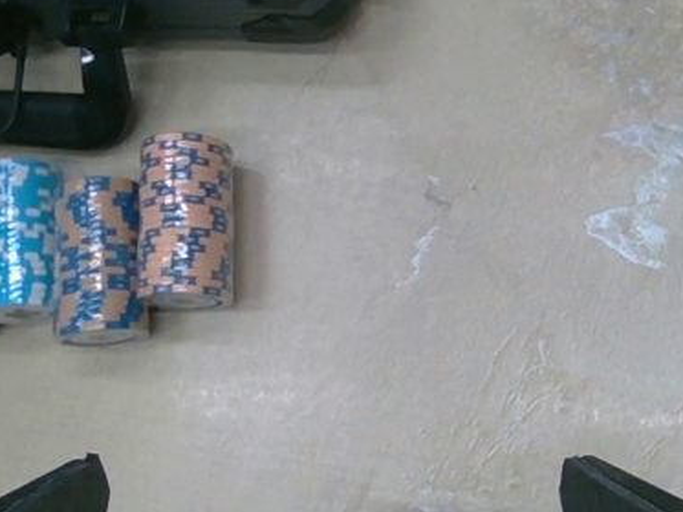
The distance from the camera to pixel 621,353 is 0.299 metres.
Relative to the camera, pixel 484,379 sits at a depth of 0.311 metres.
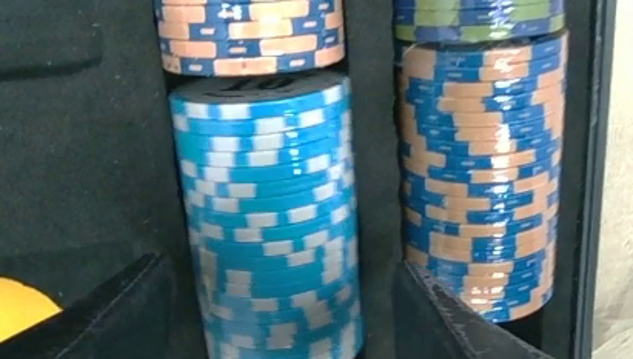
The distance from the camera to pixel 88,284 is 0.170 metres.
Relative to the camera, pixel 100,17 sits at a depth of 0.137 metres.
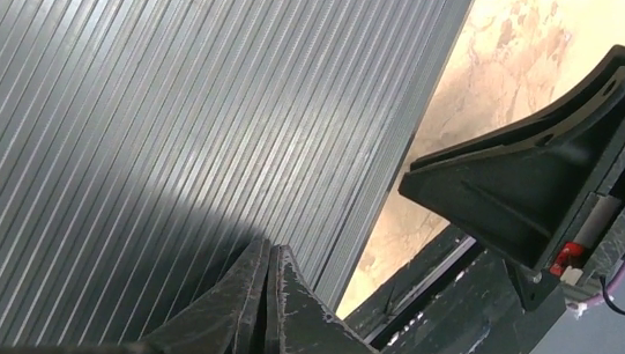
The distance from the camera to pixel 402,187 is 0.274 metres.
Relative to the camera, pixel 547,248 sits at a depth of 0.239 metres.
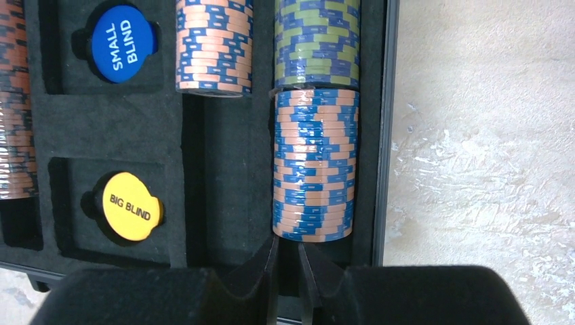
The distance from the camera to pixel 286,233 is 0.137 metres.
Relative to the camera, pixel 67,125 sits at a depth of 0.184 metres.
